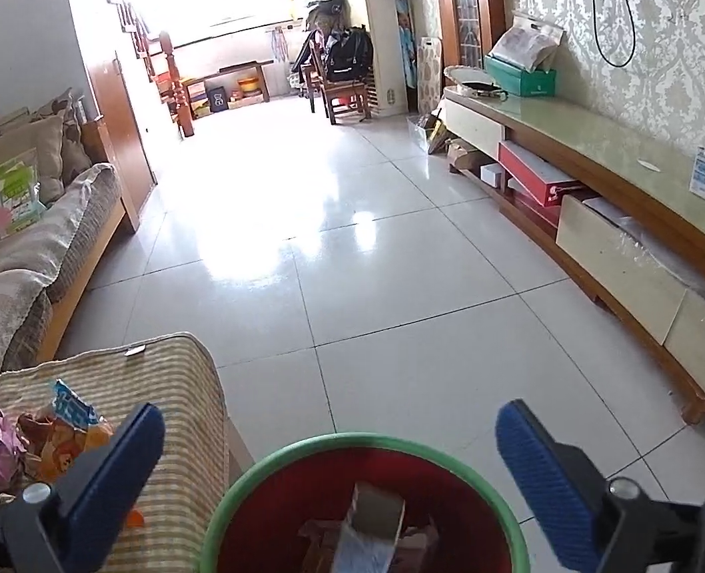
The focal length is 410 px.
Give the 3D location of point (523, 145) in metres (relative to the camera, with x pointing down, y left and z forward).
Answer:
(-0.465, -0.570, 1.221)

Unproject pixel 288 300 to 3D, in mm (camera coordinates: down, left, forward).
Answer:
(42, 192, 1232)

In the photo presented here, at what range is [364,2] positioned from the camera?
2360mm

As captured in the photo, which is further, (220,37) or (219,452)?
(220,37)

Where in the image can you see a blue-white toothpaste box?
(356, 570)

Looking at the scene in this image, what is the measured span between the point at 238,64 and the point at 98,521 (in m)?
4.70

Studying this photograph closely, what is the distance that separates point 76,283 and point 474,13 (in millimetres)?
2138

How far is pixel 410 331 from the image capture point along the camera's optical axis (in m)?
1.06

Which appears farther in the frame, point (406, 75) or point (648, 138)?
point (406, 75)

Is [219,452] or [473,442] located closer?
[219,452]

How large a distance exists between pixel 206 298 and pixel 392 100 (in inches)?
87.32

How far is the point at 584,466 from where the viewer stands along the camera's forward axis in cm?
7.4

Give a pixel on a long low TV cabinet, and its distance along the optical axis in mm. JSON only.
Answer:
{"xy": [638, 212], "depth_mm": 776}

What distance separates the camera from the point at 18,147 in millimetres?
1144

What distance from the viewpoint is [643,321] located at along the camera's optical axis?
826mm

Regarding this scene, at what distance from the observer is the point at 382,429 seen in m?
0.83

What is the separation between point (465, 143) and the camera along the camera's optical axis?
1.65 metres

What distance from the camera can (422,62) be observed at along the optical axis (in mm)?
2542

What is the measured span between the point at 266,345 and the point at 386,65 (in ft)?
7.89
